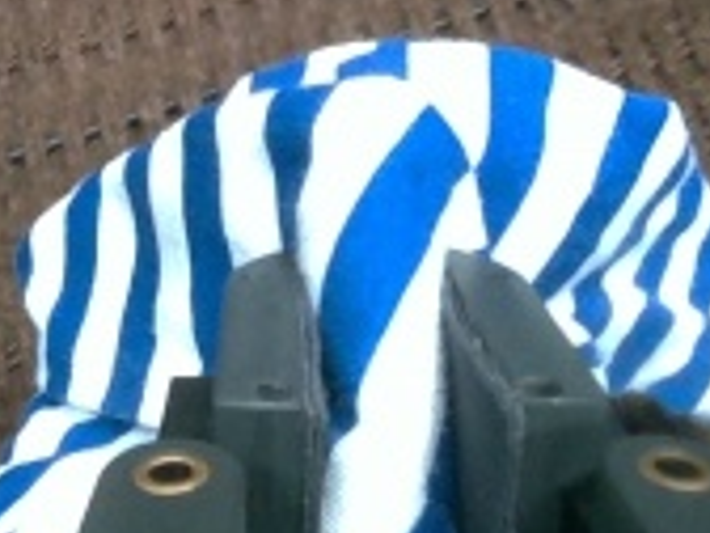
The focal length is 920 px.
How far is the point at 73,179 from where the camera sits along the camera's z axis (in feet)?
0.72

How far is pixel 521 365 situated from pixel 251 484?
2.5cm

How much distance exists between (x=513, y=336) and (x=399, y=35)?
6.58 inches

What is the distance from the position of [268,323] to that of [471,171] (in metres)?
0.03

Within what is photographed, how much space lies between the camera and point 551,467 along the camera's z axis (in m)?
0.08

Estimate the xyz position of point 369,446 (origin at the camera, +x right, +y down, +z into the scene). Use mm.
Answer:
(1, 17, 88)

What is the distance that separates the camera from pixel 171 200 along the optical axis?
0.12m

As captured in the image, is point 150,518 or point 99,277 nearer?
point 150,518

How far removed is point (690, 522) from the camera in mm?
67

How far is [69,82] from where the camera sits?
0.23m

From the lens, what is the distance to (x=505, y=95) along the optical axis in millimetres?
103

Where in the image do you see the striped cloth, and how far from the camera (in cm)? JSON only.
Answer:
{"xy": [390, 239], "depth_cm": 9.6}

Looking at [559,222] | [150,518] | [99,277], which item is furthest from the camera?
[99,277]

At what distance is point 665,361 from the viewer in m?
0.12

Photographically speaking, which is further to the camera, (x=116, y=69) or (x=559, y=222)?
(x=116, y=69)

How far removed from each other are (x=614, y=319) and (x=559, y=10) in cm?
14.4

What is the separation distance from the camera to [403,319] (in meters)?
0.09

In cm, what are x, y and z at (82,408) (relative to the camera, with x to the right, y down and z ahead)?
(-3.9, 2.0, 12.6)
